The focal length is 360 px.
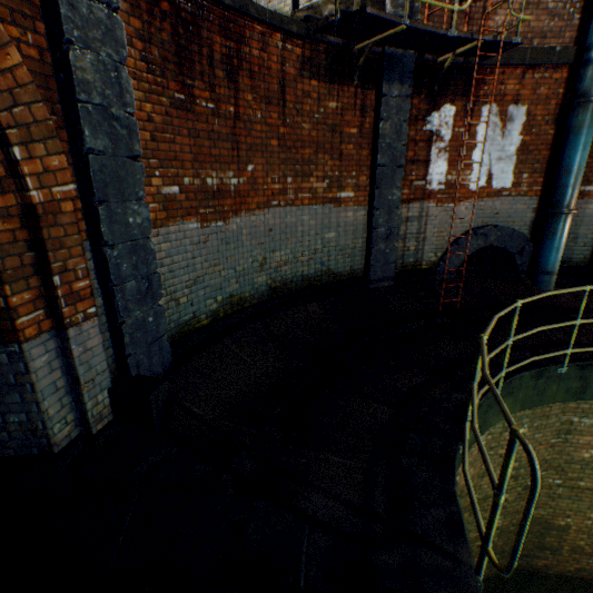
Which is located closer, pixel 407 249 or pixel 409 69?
pixel 409 69

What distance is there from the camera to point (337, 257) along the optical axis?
729 cm

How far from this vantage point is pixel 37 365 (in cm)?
282

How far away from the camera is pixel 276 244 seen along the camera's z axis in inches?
243

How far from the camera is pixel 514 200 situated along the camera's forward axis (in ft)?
27.1

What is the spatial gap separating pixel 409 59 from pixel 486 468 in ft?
22.6

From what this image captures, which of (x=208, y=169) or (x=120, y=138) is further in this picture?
(x=208, y=169)

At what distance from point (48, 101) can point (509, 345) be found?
545 centimetres

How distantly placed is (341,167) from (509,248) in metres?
4.47

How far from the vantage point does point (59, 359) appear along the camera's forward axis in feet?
9.99

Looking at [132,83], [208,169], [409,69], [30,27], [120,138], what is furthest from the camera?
[409,69]

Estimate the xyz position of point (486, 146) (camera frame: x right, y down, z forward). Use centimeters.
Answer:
(396, -312, 786)

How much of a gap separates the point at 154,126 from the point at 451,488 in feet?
15.5

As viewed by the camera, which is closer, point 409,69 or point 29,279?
point 29,279

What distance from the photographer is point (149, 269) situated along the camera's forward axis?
3802 mm

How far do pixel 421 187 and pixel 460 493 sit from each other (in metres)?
5.91

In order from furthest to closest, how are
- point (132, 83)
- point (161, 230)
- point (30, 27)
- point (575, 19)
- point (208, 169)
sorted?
point (575, 19), point (208, 169), point (161, 230), point (132, 83), point (30, 27)

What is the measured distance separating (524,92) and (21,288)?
924cm

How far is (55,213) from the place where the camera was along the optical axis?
110 inches

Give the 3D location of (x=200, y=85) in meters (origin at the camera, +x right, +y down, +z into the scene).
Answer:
(-1.19, -2.58, 4.48)

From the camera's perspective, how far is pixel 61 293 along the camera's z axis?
2872 mm

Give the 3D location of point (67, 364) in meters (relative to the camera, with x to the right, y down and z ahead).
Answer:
(-2.06, 0.61, 3.07)

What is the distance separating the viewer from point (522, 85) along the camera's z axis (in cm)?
759
